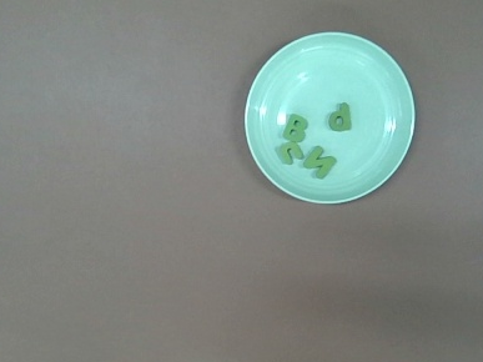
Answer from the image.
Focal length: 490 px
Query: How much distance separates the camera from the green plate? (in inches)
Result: Approximately 22.9 in.
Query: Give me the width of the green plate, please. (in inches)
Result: Best guess: 7.9 in.
